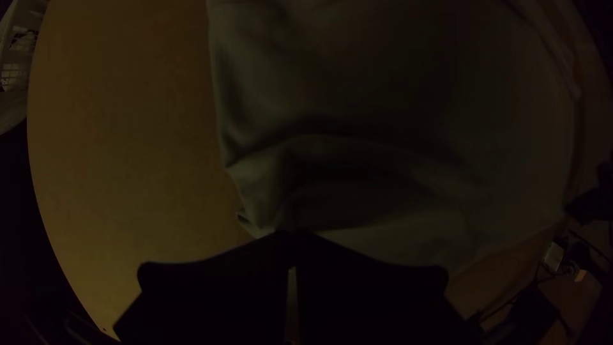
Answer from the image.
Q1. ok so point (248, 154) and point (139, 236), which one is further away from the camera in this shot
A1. Point (139, 236) is deeper.

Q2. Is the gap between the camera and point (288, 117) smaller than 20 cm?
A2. yes

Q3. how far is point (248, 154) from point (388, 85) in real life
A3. I get 8.7 cm.

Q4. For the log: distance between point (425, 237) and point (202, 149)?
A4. Approximately 16.4 cm.

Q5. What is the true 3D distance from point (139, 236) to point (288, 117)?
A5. roughly 14.5 cm

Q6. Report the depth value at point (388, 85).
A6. It's about 10.8 cm away.

